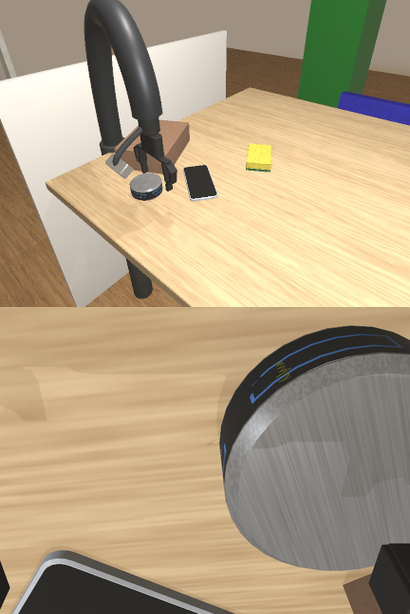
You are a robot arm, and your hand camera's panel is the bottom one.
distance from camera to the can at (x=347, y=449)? 12.2cm
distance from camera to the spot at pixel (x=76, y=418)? 15.3cm
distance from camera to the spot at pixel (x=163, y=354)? 14.1cm
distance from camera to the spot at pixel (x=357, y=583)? 20.5cm
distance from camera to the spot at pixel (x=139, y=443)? 16.0cm
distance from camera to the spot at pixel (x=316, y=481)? 12.9cm
